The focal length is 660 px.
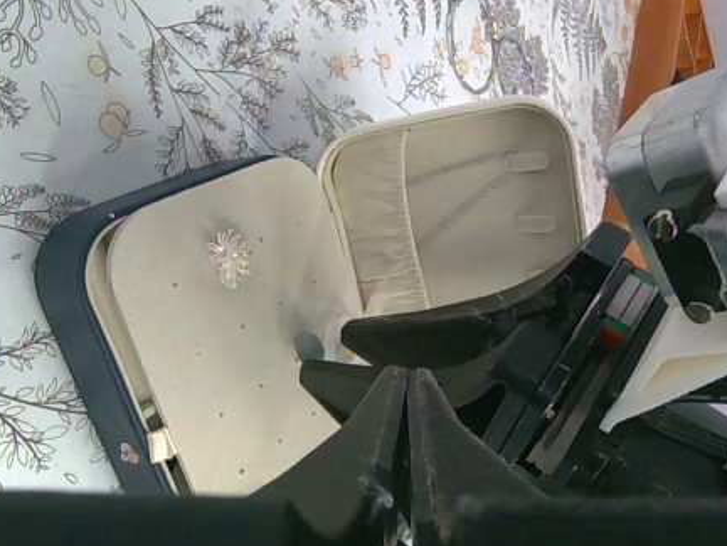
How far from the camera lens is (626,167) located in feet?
0.40

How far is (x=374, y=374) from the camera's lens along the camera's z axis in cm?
22.4

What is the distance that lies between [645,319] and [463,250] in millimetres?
131

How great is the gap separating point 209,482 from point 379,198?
13.4cm

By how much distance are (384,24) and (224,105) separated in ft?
0.42

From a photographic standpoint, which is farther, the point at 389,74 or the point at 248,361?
the point at 389,74

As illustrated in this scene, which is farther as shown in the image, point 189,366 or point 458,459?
point 189,366

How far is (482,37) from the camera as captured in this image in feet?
1.48

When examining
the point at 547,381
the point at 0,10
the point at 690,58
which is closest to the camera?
the point at 547,381

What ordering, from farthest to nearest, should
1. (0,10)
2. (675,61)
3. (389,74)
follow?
(675,61) > (389,74) > (0,10)

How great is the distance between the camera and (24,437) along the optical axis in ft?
0.72

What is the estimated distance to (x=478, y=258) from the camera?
290 millimetres

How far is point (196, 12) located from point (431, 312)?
0.498 ft

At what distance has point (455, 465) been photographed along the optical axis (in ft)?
0.29

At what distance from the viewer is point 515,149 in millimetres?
268

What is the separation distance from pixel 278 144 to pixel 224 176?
68 millimetres

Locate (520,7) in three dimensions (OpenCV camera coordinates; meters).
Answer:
(0.120, -0.202, 0.498)

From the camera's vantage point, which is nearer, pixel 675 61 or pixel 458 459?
pixel 458 459

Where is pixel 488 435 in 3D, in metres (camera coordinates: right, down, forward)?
(0.032, 0.042, 0.164)

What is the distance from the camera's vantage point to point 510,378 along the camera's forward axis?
6.05 inches

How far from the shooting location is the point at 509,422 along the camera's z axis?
0.518ft

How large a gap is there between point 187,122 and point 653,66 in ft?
1.97

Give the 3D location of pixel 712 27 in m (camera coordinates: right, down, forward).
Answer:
(0.459, -0.322, 0.835)
